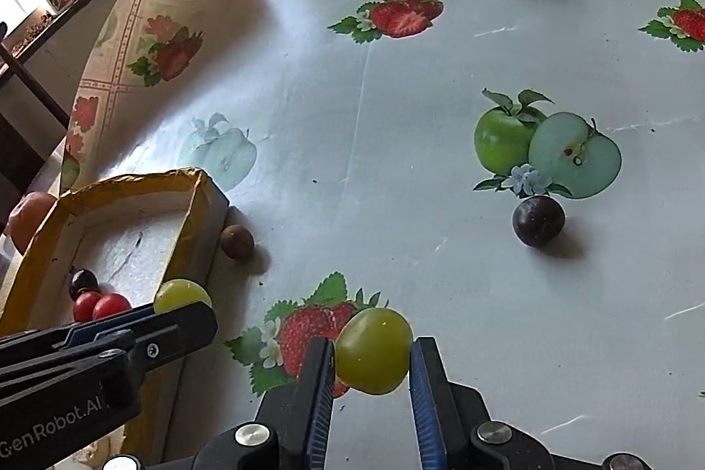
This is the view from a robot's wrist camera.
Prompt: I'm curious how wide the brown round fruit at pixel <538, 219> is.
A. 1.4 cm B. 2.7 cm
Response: B

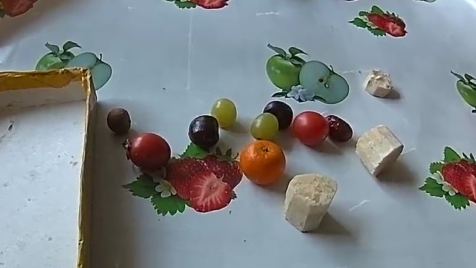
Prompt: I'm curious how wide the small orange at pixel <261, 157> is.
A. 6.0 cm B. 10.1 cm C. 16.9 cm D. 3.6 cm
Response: D

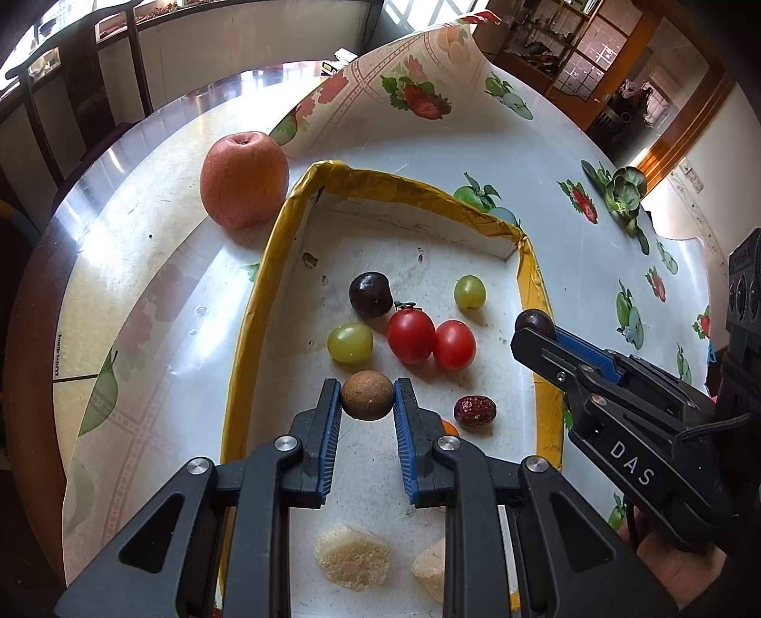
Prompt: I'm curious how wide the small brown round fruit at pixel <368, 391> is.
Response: 2.0 cm

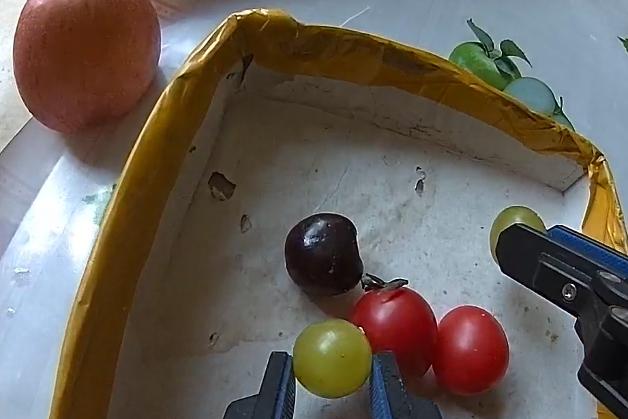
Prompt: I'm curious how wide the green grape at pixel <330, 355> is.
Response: 2.2 cm

